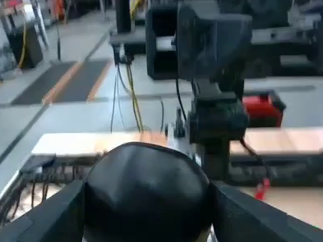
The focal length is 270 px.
Q1. How far should the hand move laterally to line up with the dark plum located at (146,208) (cm)?
A1. 0.2 left

